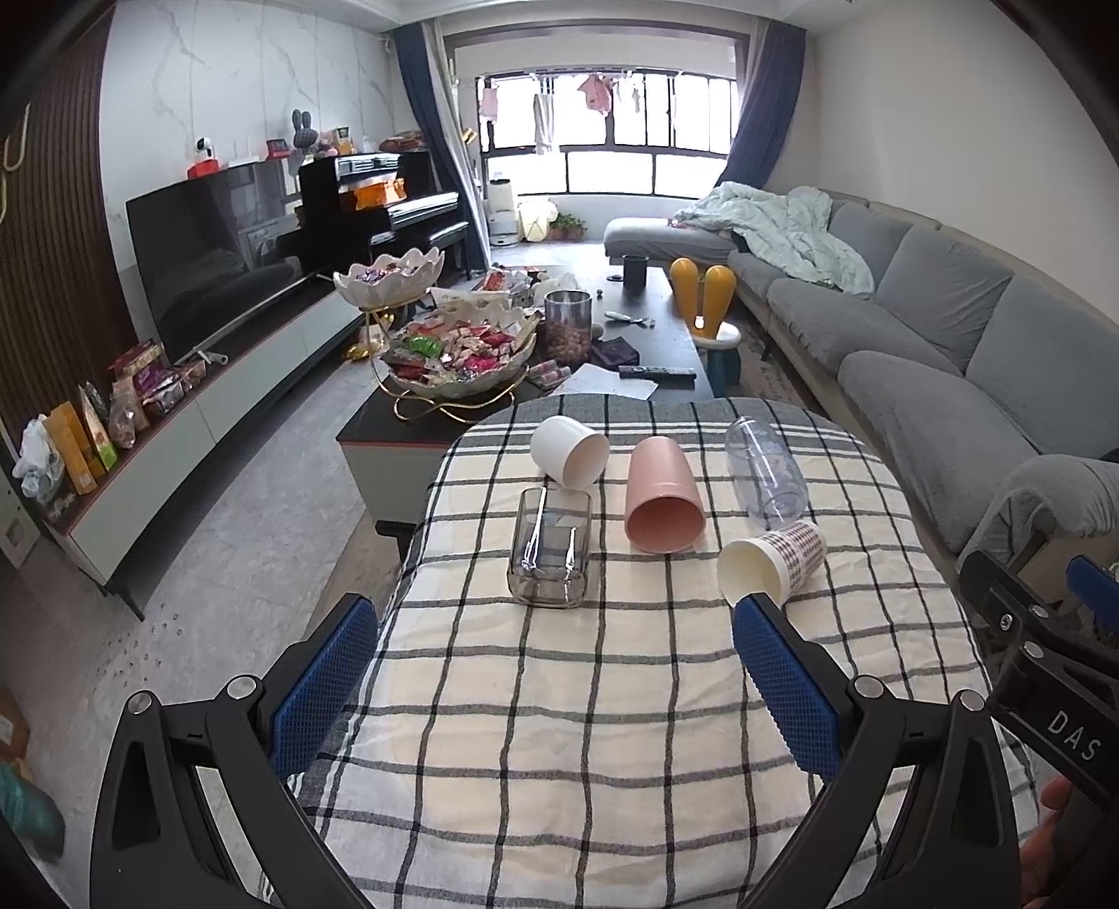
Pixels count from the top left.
1. From the viewpoint of someone looking back toward the camera, is the TV right of the white cup seen at (568, 449)?
yes
2. If the pink cup seen at (666, 519) were spun around to face directly away from the TV, which side of the picture would it be facing, left or right?
right
